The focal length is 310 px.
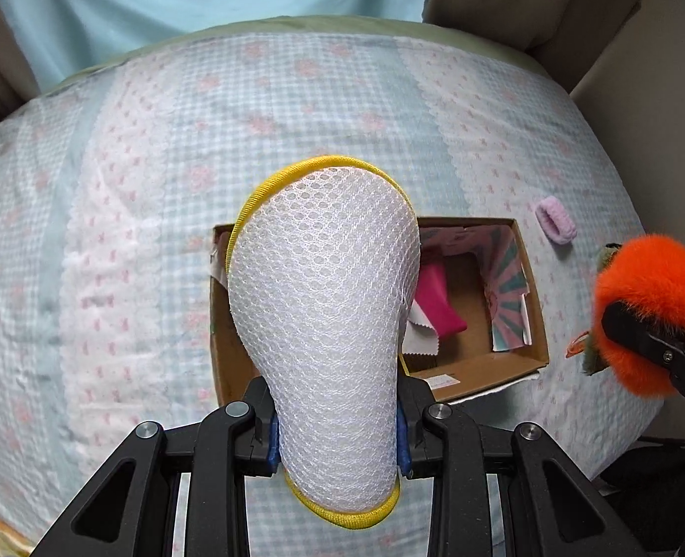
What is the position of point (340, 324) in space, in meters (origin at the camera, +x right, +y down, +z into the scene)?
(0.000, 0.011, 0.076)

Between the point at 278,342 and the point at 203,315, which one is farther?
the point at 203,315

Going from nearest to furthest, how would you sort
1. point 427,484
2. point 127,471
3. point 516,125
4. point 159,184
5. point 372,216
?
point 127,471 < point 372,216 < point 427,484 < point 159,184 < point 516,125

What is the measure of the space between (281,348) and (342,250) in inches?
1.20

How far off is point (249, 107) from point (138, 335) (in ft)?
1.20

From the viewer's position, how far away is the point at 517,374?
253 mm

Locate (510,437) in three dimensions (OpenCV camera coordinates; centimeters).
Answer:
(4.6, 4.3, 6.6)

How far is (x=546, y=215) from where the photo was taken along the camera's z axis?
41.1 centimetres

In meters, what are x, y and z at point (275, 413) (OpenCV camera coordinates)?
(-0.019, 0.038, 0.079)

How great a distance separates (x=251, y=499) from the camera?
0.896 feet

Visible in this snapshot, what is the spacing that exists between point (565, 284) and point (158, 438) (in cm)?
53.6

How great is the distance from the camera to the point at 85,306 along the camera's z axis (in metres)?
0.30

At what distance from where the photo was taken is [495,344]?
34.2 centimetres

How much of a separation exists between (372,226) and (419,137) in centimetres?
41.6

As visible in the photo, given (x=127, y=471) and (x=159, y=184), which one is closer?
(x=127, y=471)

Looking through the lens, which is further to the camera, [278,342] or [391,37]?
[391,37]

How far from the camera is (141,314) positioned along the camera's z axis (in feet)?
1.03

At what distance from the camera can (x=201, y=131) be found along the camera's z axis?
38.7 centimetres

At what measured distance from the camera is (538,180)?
17.76 inches

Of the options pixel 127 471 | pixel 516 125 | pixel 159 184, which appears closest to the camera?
pixel 127 471

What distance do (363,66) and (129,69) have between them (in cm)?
48.1

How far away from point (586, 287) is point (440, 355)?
32.2 centimetres

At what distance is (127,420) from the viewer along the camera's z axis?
0.27 m
